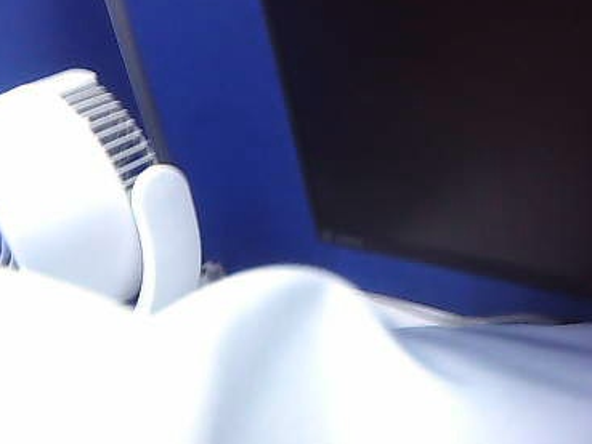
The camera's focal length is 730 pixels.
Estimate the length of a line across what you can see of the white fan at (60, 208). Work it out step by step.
Actual size ≈ 18.0 cm
Edge pixels: (10, 92), (96, 290)
Apparent size = √((96 − 10)² + (290 − 92)²) = 216 px
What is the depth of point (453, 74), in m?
0.334
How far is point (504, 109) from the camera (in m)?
0.326
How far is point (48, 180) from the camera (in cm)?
53.6
